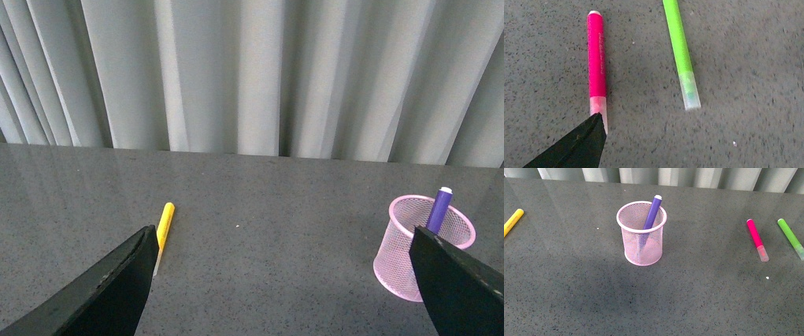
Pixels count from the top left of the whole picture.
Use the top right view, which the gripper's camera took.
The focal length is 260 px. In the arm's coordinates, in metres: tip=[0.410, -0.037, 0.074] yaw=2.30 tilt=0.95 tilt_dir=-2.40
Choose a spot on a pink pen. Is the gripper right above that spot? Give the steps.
Pink pen: at (596, 60)
Where the gripper would land: (694, 156)
Gap right in the image ≈ -0.098 m
Gap up in the image ≈ 0.087 m
Image right, in the arm's axes = (cos(yaw), sin(yaw)) = (cos(2.30), sin(2.30)) = (-0.666, 0.746)
Image up, in the arm's axes = (-sin(yaw), cos(yaw)) = (-0.746, -0.666)
Move = gap right · image right + gap up · image up = -0.098 · (-0.666, 0.746) + 0.087 · (-0.746, -0.666) = (0.000, -0.131) m
Goal = tip + move = (0.410, -0.037) + (0.000, -0.131) = (0.410, -0.168) m
Length of the move = √(0.000² + (-0.131)²) = 0.131 m
Lined up (within 0.02 m)? 0.131 ≥ 0.02, so no
